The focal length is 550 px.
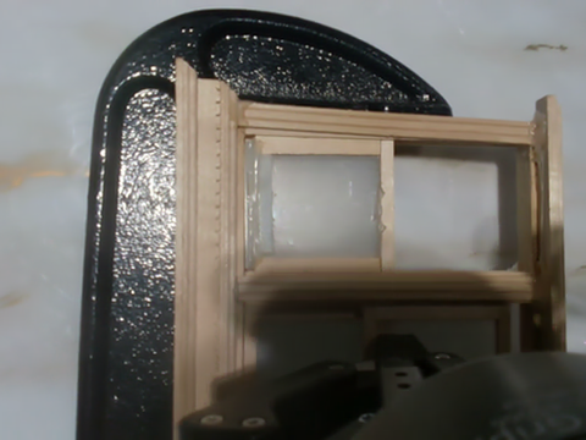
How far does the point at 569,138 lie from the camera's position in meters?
0.262

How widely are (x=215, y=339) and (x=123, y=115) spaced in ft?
0.299

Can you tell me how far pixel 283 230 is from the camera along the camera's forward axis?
0.211m

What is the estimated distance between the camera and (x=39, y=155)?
21.7 centimetres

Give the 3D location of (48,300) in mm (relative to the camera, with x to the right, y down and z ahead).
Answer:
(-94, 31, 215)

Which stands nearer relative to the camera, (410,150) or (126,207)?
(126,207)

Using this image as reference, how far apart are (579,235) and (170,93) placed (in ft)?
0.646

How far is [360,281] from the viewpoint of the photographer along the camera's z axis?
20.9cm

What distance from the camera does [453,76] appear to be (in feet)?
0.827

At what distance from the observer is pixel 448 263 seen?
247 millimetres

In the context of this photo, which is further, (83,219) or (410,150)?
(410,150)

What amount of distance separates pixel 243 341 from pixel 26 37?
0.476 ft

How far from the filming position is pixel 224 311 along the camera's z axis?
0.653 ft

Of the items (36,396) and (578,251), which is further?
(578,251)

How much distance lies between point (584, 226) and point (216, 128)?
18.1 cm

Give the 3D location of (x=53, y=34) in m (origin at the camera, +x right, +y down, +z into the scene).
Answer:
(-0.094, -0.073, 0.220)

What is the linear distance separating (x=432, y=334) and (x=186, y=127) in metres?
0.122

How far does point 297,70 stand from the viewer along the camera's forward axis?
222mm

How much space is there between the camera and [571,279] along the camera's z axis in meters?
0.259

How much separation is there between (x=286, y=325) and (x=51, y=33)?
14.7cm

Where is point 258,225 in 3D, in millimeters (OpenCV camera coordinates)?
(-13, 2, 209)
